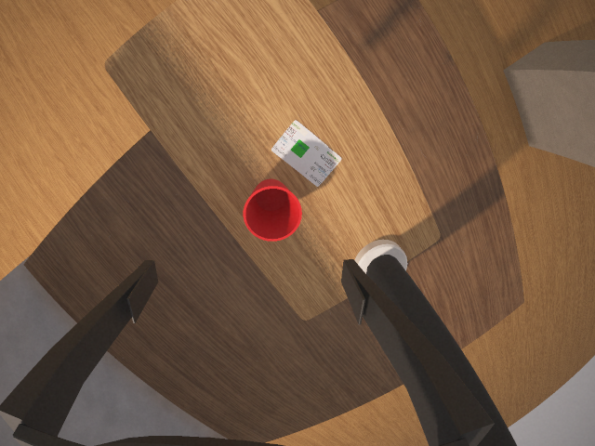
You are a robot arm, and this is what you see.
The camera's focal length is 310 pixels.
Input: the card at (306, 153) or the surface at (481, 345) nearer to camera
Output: The card at (306, 153), I think.
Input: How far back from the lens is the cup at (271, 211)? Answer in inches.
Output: Depth: 17.4 in.
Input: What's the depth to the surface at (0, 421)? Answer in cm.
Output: It's roughly 24.5 cm from the lens.
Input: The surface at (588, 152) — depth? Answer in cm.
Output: Somewhere near 95.7 cm.
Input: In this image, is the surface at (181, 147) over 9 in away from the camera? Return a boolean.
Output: True
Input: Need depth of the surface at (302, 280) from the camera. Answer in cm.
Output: About 49.7 cm from the camera.
